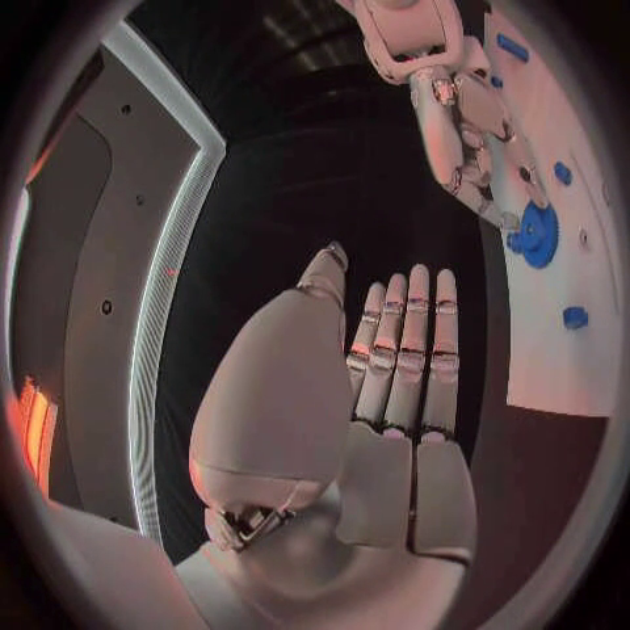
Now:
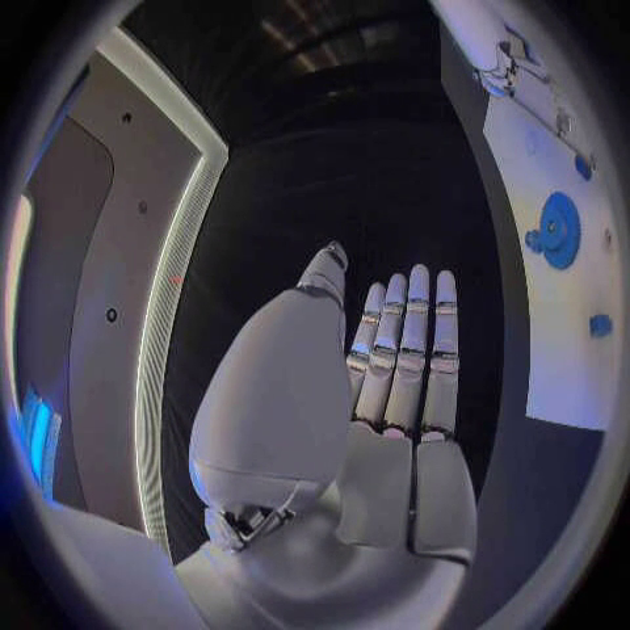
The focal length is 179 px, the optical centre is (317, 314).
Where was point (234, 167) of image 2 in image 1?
[231, 162]
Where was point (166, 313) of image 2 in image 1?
[160, 306]
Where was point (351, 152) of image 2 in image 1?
[348, 152]
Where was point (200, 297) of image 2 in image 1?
[195, 292]
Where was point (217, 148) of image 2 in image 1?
[214, 143]
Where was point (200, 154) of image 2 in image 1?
[197, 148]
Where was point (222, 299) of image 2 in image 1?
[218, 294]
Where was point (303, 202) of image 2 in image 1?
[301, 200]
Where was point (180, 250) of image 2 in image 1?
[176, 244]
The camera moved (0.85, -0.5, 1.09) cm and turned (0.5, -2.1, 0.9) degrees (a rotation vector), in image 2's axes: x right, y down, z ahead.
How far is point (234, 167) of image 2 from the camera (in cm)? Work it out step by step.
Match in image 1: (231, 162)
Lens distortion: too large to triangulate
Depth ≈ 119.7 cm
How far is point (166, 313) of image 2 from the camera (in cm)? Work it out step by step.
Match in image 1: (160, 306)
Lens distortion: too large to triangulate
Depth ≈ 99.0 cm
